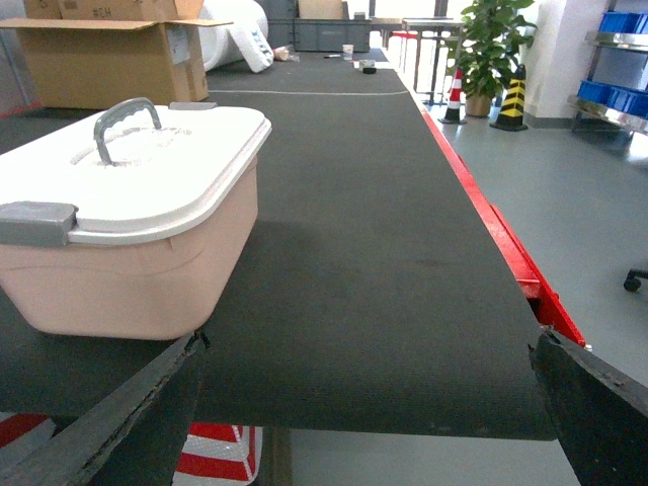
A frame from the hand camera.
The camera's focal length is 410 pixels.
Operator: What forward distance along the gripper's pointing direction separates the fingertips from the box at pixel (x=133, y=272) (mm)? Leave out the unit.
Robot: 204
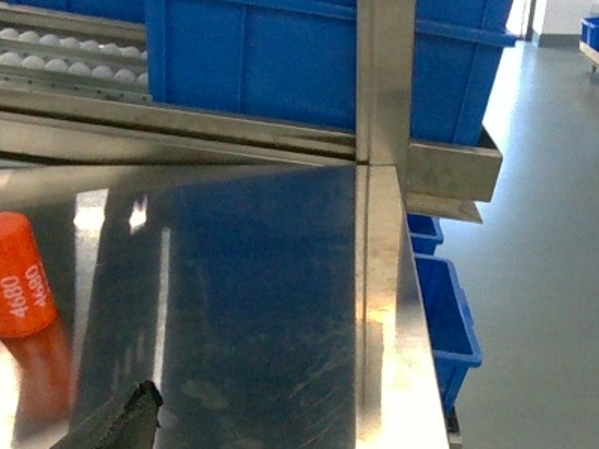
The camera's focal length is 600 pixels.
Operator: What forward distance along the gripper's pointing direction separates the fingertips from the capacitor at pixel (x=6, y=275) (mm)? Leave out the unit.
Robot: 280
